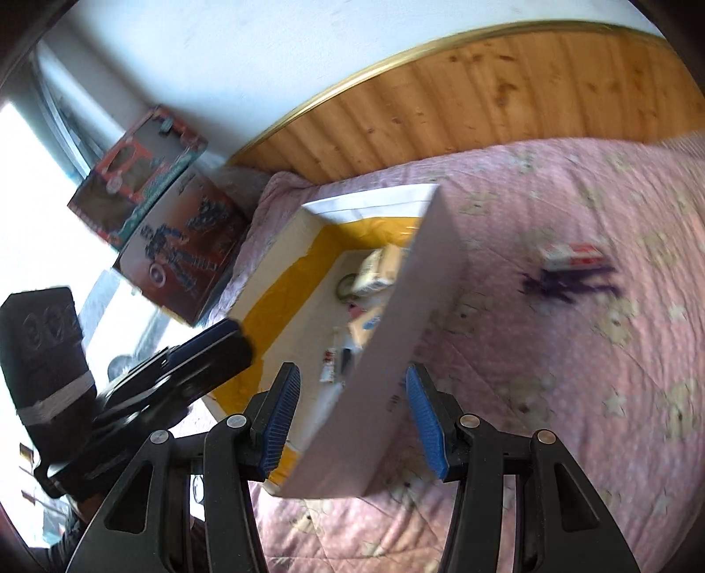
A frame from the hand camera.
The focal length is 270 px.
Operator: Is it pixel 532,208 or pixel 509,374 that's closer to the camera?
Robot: pixel 509,374
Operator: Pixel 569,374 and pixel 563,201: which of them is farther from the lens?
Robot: pixel 563,201
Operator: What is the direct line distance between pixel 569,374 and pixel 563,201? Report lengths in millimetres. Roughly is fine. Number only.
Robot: 239
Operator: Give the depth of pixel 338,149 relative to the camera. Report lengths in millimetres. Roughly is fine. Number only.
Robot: 595
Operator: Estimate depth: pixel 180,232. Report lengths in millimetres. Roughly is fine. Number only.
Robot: 706
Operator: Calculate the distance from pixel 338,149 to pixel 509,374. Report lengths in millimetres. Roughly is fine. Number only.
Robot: 606
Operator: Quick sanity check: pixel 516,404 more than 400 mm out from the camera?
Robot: nope
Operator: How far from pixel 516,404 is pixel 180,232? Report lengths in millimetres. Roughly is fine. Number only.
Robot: 905
